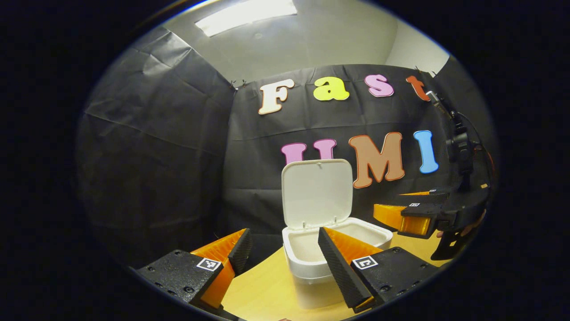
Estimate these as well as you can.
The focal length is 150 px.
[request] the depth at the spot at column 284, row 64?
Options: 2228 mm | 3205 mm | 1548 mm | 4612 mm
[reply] 1548 mm
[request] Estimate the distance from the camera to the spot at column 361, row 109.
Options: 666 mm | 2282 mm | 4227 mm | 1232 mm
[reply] 666 mm
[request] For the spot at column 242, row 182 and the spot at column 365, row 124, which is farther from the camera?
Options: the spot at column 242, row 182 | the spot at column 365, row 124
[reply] the spot at column 242, row 182
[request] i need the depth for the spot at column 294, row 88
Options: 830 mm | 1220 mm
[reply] 830 mm
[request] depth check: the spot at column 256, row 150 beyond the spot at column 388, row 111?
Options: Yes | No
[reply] Yes
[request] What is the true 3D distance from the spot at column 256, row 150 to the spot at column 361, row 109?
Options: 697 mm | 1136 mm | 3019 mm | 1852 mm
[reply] 697 mm
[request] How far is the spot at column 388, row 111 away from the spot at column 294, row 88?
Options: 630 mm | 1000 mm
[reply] 630 mm
